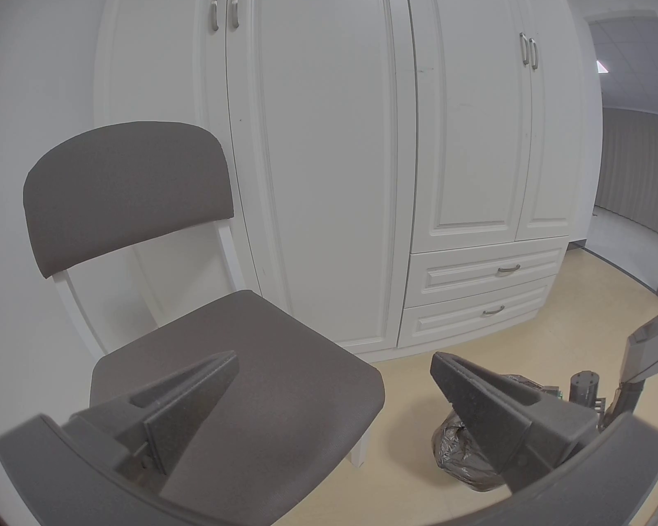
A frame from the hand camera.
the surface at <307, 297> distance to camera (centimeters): 57.4
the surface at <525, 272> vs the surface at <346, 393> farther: surface at <525, 272>
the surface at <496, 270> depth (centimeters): 59.6
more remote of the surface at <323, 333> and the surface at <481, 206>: surface at <323, 333>
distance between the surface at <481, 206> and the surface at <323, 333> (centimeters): 59.1
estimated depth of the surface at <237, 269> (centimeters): 46.0
